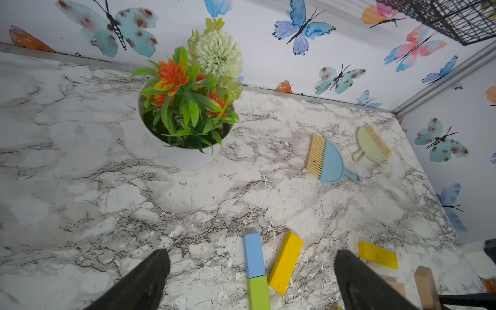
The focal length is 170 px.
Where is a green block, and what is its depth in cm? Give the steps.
Location: (259, 300)
Endpoints: (248, 294), (268, 292)
Span in the image = sqrt((268 - 248)^2 + (294 - 292)^2) = 20 px
Actual span ≈ 3.3 cm
Depth = focal length * actual span / span in the image = 170 * 3.3 / 20 = 28.1 cm
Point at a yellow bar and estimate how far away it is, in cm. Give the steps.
Location: (285, 265)
Endpoints: (276, 259), (295, 266)
Span in the image = sqrt((295 - 276)^2 + (266 - 259)^2) = 20 px
Actual span ≈ 3.5 cm
Depth = focal length * actual span / span in the image = 170 * 3.5 / 20 = 29.8 cm
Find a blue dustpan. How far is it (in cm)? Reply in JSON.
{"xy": [334, 169], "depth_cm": 44.0}
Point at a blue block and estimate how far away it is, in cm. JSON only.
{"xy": [252, 240], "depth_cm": 29.8}
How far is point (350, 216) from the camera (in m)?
0.405
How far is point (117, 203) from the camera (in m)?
0.269
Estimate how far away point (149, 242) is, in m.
0.263
